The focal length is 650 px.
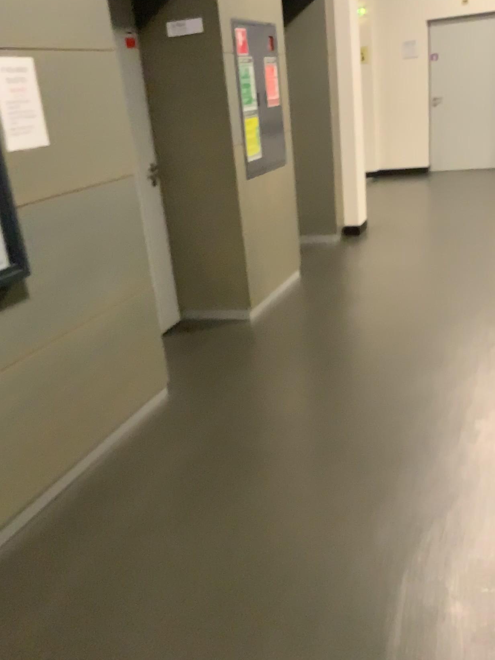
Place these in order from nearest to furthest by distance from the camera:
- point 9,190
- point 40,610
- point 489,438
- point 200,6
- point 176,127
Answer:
point 40,610
point 9,190
point 489,438
point 200,6
point 176,127

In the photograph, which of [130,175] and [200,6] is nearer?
[130,175]

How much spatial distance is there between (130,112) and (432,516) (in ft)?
7.74

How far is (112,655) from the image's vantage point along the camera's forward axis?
1753mm

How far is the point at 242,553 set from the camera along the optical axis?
82.3 inches

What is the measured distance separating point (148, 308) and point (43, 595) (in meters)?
1.38

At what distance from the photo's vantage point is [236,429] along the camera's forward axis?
2.87 meters

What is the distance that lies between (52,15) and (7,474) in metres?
1.64

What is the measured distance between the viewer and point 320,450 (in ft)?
8.64

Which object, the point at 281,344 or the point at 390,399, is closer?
the point at 390,399

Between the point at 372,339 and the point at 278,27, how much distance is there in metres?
2.28

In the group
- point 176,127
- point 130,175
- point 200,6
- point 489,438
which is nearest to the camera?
point 489,438

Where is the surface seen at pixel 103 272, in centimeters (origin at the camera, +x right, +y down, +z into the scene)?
(-61, -24, 274)

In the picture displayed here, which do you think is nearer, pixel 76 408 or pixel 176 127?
pixel 76 408

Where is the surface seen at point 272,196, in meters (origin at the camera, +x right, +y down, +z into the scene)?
(0.17, -0.92, 4.47)

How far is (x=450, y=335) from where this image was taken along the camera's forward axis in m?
3.58

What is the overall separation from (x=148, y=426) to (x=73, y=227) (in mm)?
975

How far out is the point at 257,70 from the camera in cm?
422

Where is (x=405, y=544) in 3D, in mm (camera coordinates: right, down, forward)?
(498, 675, 2045)

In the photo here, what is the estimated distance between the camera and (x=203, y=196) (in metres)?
3.98

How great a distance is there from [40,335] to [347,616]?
1.41 m

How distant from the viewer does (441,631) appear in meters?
1.71

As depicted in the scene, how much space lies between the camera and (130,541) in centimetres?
221
